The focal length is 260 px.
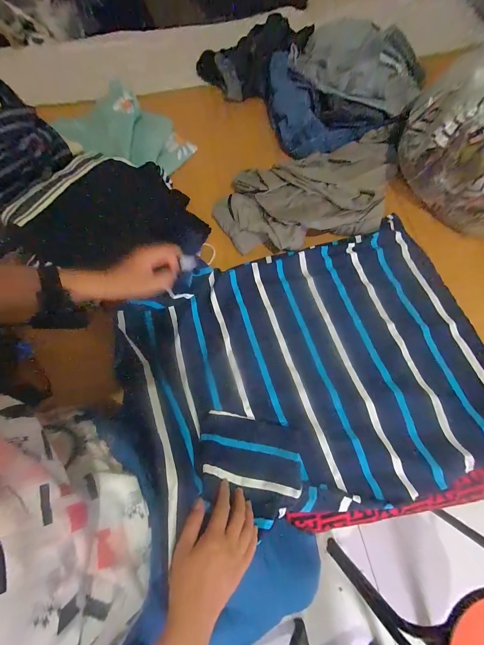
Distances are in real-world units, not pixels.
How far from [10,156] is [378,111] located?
0.779 metres

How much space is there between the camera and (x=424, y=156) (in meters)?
0.531

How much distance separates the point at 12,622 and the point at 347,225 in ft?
2.153

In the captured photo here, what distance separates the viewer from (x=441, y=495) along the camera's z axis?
43.6 cm

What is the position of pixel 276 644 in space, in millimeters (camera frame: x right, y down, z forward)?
(104, 985, 785)

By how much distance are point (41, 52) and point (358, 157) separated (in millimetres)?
1066

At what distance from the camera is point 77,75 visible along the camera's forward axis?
89.6cm

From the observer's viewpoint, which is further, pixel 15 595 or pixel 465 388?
pixel 465 388

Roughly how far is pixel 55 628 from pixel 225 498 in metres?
0.213

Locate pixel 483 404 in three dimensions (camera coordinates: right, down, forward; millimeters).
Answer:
(429, 146, 456)

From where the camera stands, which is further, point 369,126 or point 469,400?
point 369,126

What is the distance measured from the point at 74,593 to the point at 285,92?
0.988m

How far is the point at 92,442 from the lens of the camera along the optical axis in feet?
1.126

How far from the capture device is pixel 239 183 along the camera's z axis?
0.590 m

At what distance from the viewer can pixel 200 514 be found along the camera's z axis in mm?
343

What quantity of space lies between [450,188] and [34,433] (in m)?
0.801

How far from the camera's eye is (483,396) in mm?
462

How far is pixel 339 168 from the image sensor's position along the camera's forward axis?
632mm

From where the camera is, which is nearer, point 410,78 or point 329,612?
point 410,78

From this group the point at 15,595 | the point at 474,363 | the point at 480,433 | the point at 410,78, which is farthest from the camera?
the point at 410,78

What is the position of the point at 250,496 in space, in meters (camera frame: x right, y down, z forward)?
(0.013, 0.278, 0.410)

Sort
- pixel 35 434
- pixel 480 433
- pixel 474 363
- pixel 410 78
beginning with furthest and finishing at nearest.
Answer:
pixel 410 78 → pixel 474 363 → pixel 480 433 → pixel 35 434

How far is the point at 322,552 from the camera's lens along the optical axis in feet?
2.915
